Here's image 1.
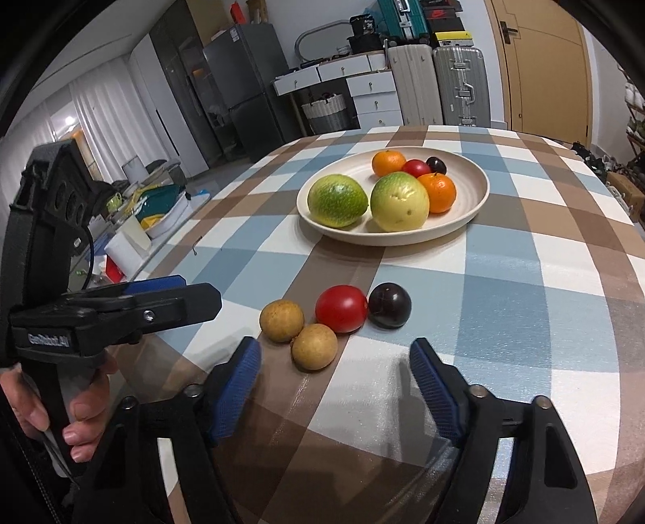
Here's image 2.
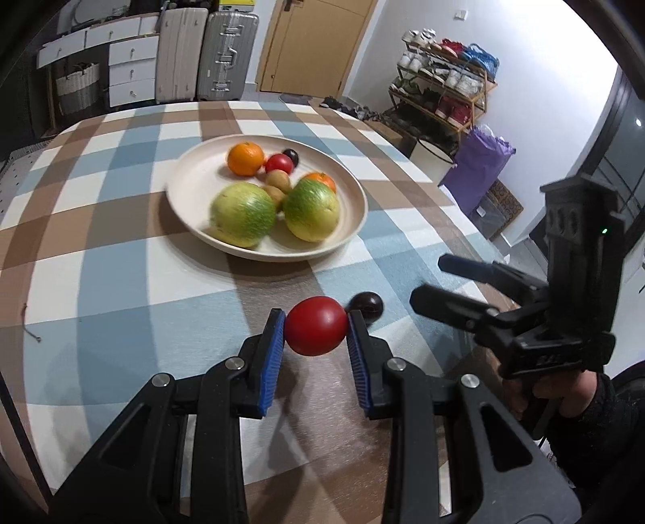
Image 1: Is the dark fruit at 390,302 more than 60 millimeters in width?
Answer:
no
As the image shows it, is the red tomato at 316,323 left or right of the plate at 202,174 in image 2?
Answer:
right
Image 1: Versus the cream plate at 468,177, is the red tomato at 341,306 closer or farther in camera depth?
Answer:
closer
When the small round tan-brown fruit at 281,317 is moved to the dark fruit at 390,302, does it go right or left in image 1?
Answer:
right
